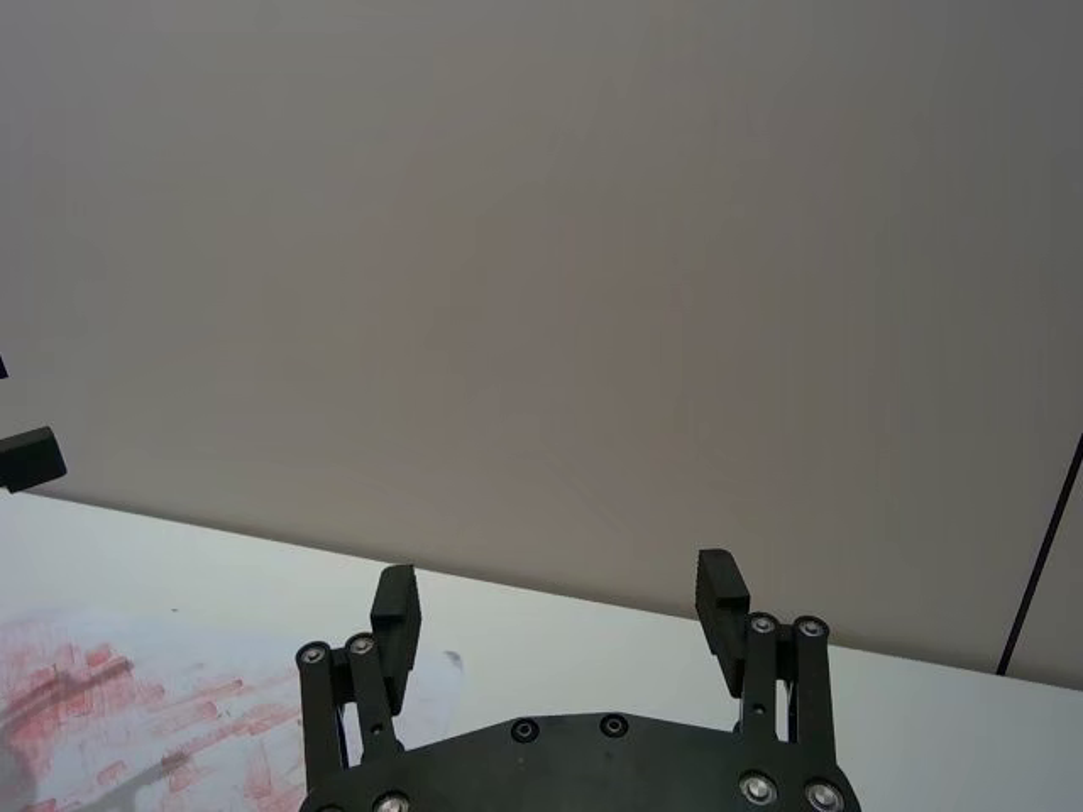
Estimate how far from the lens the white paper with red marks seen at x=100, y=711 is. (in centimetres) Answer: About 35.9 centimetres.
